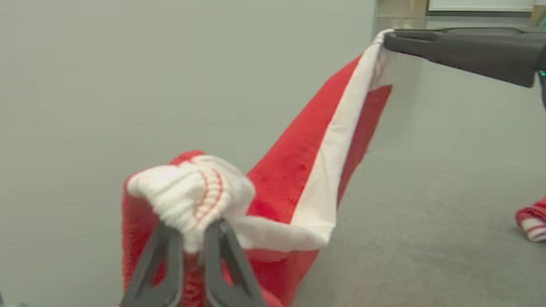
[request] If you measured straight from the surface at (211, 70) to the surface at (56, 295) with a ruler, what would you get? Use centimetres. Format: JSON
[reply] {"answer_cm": 38.6}
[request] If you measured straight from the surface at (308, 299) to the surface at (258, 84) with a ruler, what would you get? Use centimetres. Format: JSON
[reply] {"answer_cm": 47.4}
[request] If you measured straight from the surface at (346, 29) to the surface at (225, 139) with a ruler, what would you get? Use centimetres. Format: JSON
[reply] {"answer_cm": 39.3}
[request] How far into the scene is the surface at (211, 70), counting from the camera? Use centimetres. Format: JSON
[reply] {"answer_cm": 66.7}
